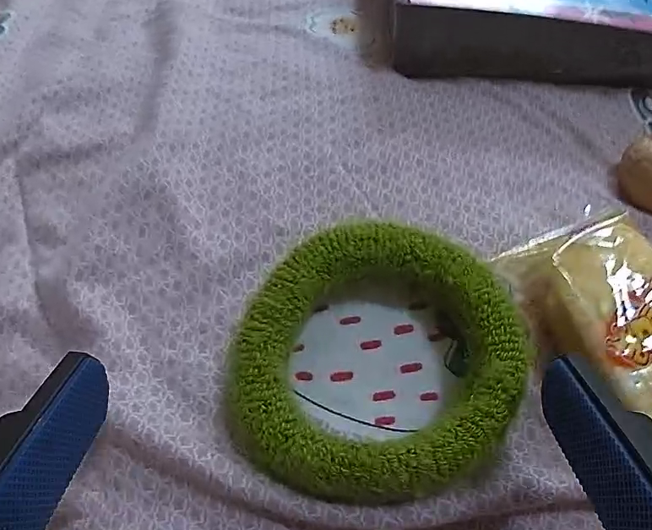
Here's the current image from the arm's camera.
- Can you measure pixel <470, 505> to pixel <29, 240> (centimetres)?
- 16.0 cm or so.
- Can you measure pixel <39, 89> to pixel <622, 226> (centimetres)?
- 23.4 cm or so.
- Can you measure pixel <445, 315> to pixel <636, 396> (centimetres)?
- 6.1 cm or so.
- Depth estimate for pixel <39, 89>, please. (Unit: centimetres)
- About 19.8 cm.
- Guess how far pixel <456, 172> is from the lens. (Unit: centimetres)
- 17.9 cm.
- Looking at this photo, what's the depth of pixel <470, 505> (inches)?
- I'd say 4.7 in.
